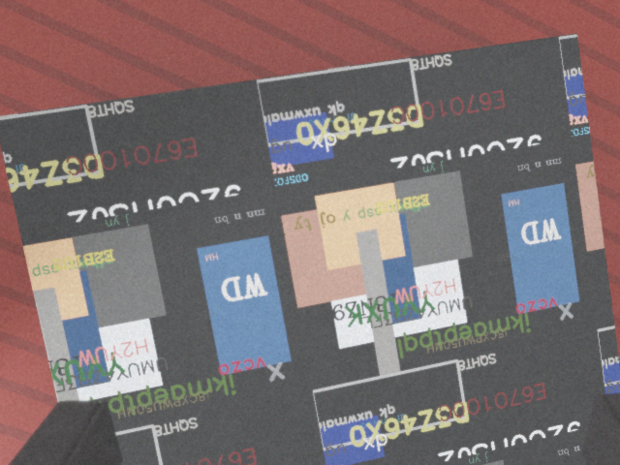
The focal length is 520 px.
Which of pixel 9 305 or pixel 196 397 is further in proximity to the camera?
pixel 9 305

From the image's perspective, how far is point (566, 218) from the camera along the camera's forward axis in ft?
0.560

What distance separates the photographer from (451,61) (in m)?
0.165

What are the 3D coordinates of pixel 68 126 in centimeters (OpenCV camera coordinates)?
(-7.1, -3.1, 16.0)

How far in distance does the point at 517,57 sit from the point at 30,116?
0.494 feet

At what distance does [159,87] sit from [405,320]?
129 mm

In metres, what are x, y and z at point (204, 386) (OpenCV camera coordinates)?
(-0.033, 0.048, 0.167)

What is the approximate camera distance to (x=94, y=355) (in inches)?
6.48

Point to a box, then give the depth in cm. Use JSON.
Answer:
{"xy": [328, 263], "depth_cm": 16.7}

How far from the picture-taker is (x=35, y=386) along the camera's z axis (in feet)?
0.696

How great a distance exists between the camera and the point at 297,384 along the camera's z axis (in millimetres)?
169

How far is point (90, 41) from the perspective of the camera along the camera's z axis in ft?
0.673

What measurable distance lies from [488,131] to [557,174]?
28 millimetres

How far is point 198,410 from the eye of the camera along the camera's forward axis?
0.549 ft

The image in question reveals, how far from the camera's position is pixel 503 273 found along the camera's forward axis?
17.1cm

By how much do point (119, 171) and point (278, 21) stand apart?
0.302ft
